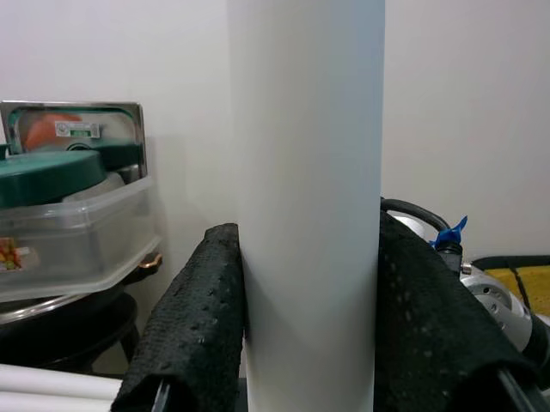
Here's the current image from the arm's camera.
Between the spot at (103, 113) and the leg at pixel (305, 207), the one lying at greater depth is the spot at (103, 113).
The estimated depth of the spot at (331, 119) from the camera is 6.4 centimetres.
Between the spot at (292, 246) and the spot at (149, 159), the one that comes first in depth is the spot at (292, 246).
